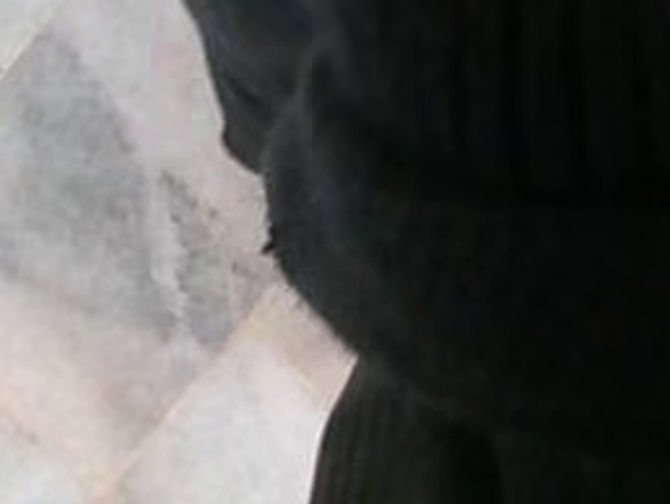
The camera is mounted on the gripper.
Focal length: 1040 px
The surface at <112, 240> and the surface at <484, 471> are 27.2 inches apart.
Comparing how far the surface at <484, 471> and the surface at <115, 279> are from the camera, the farther is the surface at <115, 279>.
The depth of the surface at <112, 240> is 29.2 inches.
distance from the surface at <118, 177> to the surface at <37, 27> is roughly 4.5 inches
Looking through the camera, the surface at <37, 313> is about 29.7 inches away.
